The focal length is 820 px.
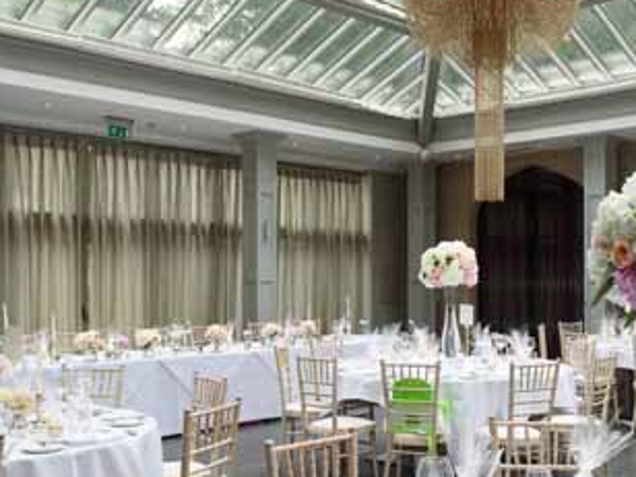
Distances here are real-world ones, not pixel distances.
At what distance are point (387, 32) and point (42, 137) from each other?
15.8ft

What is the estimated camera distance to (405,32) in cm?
1081

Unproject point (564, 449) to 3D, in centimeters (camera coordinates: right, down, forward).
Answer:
(184, 157, 585)

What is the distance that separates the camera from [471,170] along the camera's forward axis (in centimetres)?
1414

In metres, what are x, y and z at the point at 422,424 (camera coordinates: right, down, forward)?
(0.72, 1.29, 5.54)

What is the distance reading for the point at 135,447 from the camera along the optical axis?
4114mm

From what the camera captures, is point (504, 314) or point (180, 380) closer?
point (180, 380)

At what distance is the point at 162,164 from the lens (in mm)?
12646

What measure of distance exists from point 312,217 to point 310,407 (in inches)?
304

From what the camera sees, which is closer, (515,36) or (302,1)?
(515,36)

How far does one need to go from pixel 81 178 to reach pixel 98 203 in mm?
401

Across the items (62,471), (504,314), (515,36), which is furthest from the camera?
(504,314)

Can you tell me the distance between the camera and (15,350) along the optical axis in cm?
573

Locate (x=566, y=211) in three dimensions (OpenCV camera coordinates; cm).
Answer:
(473, -52, 1515)

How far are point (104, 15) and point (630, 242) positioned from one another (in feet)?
27.7

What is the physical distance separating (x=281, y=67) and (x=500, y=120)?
573 cm

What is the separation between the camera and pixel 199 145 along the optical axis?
12.9 meters

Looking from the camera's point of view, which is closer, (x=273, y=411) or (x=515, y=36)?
(x=515, y=36)

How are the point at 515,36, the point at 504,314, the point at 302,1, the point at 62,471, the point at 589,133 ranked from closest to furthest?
the point at 62,471, the point at 515,36, the point at 302,1, the point at 589,133, the point at 504,314

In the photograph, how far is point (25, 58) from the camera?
943 cm

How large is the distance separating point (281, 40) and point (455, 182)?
495 cm

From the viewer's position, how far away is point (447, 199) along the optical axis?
14539mm

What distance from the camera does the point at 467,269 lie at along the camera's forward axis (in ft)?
22.8
